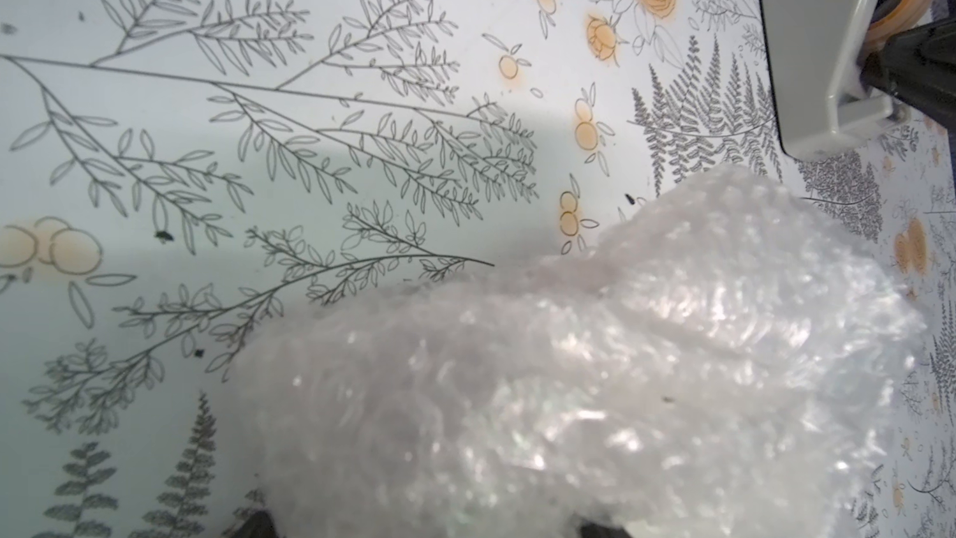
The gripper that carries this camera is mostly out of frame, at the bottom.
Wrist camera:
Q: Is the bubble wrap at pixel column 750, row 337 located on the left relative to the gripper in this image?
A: No
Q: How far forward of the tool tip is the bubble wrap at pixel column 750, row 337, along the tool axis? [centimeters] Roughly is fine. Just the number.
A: 2
